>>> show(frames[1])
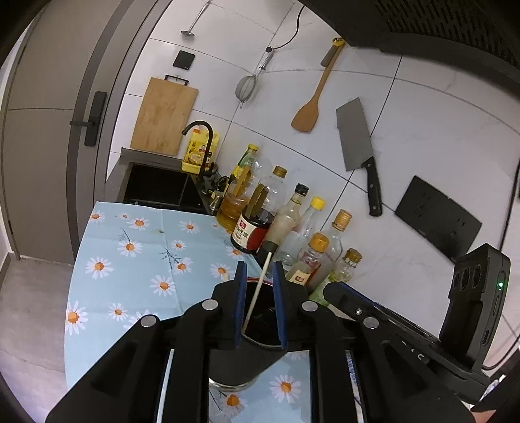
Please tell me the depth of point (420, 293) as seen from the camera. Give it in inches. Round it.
10 inches
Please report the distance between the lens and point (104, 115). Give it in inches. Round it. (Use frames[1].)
26 inches
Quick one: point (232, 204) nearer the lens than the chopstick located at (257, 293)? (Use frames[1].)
no
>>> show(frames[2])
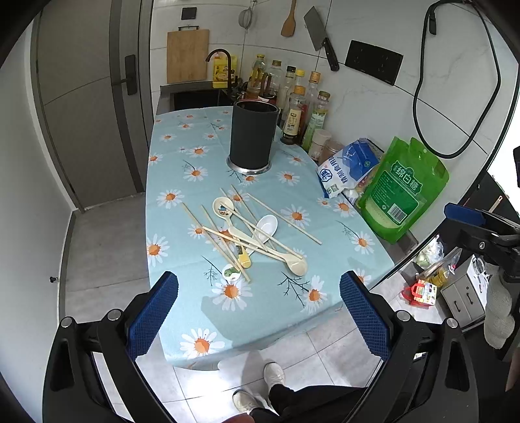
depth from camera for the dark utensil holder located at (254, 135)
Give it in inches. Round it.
17 inches
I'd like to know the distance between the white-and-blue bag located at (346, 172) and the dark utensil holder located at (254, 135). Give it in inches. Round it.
10 inches
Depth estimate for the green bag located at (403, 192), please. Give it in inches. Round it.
14 inches
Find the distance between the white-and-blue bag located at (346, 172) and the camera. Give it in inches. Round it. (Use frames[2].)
19 inches
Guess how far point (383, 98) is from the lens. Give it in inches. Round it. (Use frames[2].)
14 inches
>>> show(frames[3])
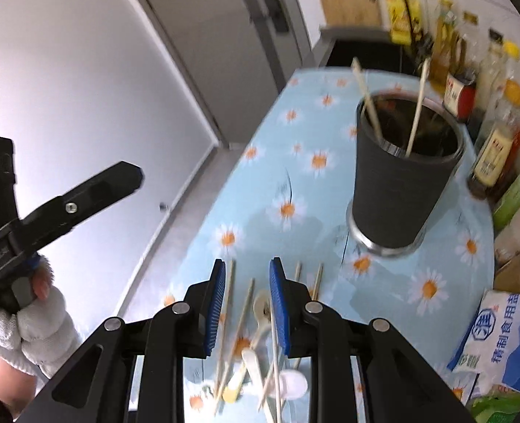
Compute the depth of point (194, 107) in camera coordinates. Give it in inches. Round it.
61 inches
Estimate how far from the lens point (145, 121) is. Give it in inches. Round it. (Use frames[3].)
49 inches
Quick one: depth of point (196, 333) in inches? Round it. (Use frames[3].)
3 inches
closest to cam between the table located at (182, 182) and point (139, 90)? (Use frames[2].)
the table located at (182, 182)
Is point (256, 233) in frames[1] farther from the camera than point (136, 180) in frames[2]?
no
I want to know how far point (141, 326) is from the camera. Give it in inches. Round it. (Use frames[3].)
3 inches
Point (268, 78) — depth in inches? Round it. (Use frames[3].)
46 inches
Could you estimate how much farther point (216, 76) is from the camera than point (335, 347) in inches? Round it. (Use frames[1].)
30 inches
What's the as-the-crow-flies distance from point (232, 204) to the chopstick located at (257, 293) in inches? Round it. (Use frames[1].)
16 inches
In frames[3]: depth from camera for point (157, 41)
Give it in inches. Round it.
42 inches
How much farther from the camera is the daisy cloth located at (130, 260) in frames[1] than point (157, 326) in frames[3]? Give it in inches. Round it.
12 inches
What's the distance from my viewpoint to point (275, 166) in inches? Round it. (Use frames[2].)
21 inches
